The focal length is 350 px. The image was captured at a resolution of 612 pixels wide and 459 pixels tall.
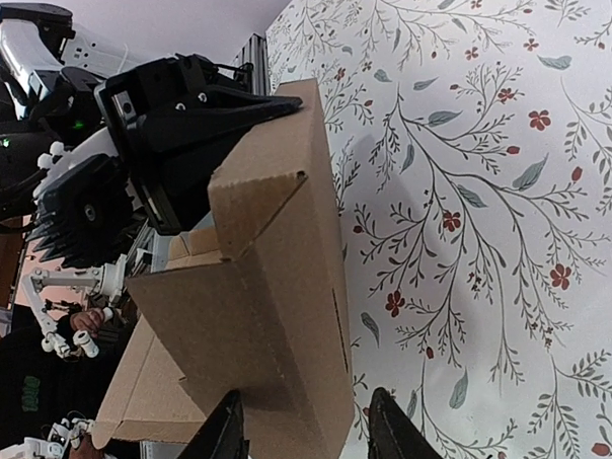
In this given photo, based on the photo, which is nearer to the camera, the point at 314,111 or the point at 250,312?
the point at 250,312

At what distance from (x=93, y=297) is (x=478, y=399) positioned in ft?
3.746

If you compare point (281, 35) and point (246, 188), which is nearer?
point (246, 188)

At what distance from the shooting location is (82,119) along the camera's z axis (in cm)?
23.0

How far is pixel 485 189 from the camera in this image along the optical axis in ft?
0.699

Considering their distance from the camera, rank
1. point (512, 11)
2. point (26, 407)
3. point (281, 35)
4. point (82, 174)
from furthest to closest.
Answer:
1. point (26, 407)
2. point (281, 35)
3. point (512, 11)
4. point (82, 174)

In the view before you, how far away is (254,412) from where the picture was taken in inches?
3.98

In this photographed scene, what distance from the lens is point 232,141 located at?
163 mm

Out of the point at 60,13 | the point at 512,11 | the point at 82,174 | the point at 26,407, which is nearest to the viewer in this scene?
the point at 82,174

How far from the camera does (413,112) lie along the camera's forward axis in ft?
0.922

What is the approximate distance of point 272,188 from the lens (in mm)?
93

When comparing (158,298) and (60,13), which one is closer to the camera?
(158,298)

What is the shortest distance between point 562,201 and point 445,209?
87mm

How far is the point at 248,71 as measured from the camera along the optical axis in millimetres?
627

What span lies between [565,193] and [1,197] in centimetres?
33.3

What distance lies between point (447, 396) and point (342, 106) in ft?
0.988

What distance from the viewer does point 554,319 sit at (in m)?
0.156

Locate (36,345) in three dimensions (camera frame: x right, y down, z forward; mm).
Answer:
(-842, 365, 815)

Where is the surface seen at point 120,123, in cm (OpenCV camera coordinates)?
(-10.1, -5.8, 16.4)

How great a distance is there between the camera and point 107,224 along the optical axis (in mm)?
132

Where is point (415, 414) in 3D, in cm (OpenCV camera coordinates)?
(7.6, 12.7, 20.6)

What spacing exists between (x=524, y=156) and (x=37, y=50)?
0.458 m

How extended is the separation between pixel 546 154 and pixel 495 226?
2.32 inches
